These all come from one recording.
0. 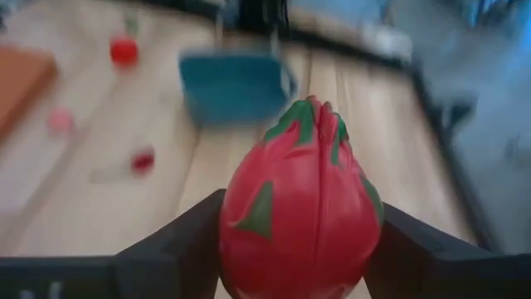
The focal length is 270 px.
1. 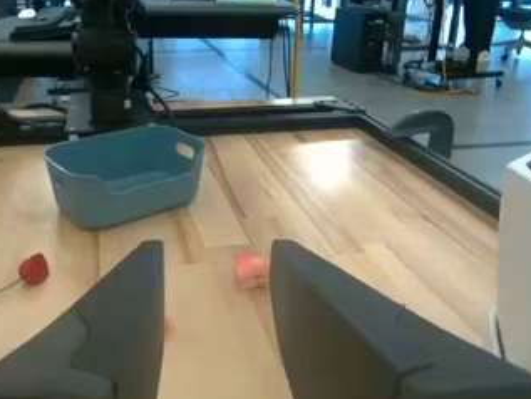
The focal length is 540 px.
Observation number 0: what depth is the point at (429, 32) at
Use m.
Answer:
Roughly 2.857 meters.
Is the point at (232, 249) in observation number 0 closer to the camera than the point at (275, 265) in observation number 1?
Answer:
Yes.
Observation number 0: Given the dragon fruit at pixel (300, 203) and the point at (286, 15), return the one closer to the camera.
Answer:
The dragon fruit at pixel (300, 203).
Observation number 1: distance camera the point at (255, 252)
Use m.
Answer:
Roughly 0.487 meters.
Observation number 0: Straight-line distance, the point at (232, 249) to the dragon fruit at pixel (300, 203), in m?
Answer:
Roughly 0.024 meters.
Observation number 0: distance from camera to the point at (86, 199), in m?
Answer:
Roughly 0.274 meters.
